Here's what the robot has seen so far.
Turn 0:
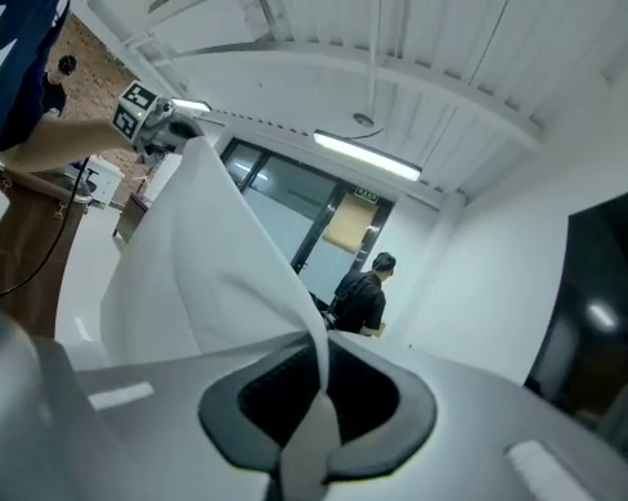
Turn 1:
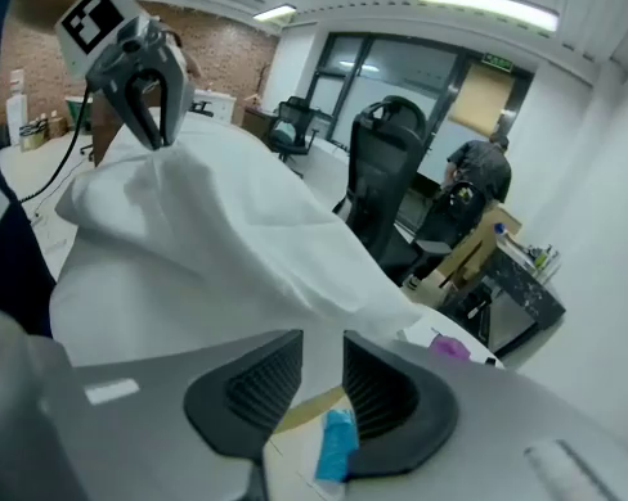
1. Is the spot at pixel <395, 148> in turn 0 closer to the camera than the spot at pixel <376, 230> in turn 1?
No.
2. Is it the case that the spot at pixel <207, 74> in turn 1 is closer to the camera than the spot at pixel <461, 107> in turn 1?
No.
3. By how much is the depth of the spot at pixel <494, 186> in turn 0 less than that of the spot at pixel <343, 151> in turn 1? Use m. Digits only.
1.54
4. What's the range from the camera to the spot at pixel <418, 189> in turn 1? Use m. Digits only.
2.38
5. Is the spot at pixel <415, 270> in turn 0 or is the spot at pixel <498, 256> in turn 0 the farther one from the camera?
spot at pixel <415, 270> in turn 0
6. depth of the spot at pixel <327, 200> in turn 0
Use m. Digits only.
3.06
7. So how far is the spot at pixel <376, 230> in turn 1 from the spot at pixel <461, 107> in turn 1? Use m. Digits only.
2.41
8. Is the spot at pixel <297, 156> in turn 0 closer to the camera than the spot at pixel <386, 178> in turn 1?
No.
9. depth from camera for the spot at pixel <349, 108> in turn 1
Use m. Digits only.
2.75
